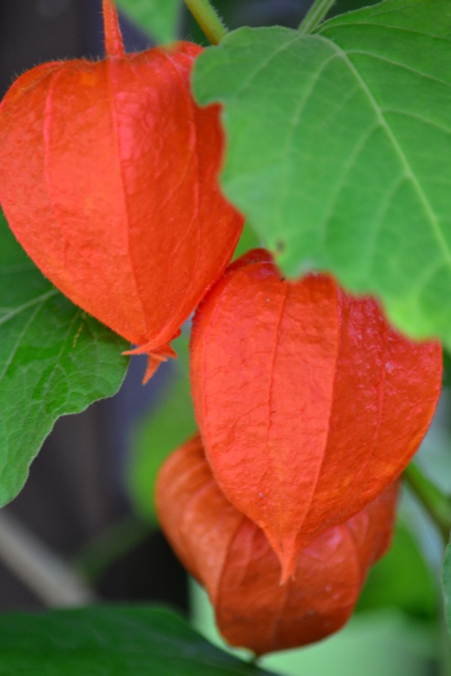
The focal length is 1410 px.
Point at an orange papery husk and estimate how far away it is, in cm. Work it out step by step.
Pixel: (305, 398)
Edge pixels: (263, 250), (338, 521)
Size in the image = √((338 − 263)² + (521 − 250)²) = 281 px
Physical size ≈ 5.2 cm
Depth = focal length × physical size ÷ size in the image = 1410 × 5.2 ÷ 281 = 26.1 cm
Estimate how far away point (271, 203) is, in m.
0.237
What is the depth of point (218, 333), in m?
0.259
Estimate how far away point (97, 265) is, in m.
0.257
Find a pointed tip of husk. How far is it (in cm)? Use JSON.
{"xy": [286, 558], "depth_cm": 26.9}
